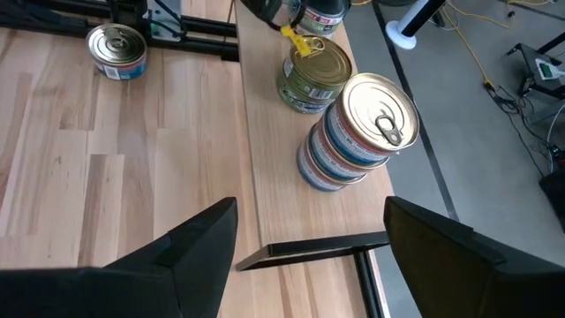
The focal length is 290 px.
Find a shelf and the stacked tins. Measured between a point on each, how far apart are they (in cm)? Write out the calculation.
Shelf: pixel (265, 168), depth ≈ 34.6 cm
Stacked tins: pixel (357, 133), depth ≈ 25.8 cm
Gap in the image plane ≈ 9.7 cm
Depth gap = 34.6 - 25.8 = 8.8 cm
Distance = √(gap in the image plane² + depth gap²) = √(9.7² + 8.8²) = 13.1 cm
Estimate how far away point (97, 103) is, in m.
0.452
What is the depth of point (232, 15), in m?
0.623
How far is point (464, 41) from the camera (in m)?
2.757
